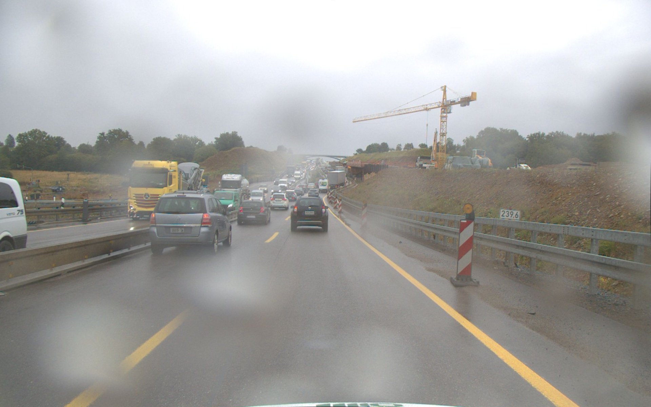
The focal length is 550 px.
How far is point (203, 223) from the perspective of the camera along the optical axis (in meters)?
14.0

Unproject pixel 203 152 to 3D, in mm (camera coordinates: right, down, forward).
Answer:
(-3281, -1179, 14070)

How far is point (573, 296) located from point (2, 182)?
35.6 ft

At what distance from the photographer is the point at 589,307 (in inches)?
332

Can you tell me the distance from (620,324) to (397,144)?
2327 cm

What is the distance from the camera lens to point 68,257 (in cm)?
1102

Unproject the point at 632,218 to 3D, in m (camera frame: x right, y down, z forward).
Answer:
(9.67, 0.55, 17.54)

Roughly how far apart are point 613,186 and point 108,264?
68.6 feet

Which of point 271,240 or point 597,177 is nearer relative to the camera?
point 271,240

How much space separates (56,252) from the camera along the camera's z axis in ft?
34.1

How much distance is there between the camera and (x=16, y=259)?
8992 mm

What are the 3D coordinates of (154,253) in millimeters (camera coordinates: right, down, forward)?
(-4575, 1308, 14205)

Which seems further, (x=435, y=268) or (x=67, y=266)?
(x=435, y=268)

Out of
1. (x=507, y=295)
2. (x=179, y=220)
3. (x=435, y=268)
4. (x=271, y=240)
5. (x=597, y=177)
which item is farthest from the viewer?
(x=597, y=177)

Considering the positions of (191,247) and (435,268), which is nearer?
(435,268)

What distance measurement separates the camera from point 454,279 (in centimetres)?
1056

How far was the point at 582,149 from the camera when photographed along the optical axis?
13915 millimetres

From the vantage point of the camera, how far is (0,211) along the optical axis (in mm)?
10308

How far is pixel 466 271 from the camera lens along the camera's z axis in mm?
10496

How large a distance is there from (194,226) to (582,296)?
9.02m

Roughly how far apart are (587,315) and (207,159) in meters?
9.61

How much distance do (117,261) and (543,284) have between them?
31.9ft

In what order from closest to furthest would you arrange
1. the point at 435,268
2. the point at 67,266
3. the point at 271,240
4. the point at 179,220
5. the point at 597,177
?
the point at 67,266 → the point at 435,268 → the point at 179,220 → the point at 271,240 → the point at 597,177
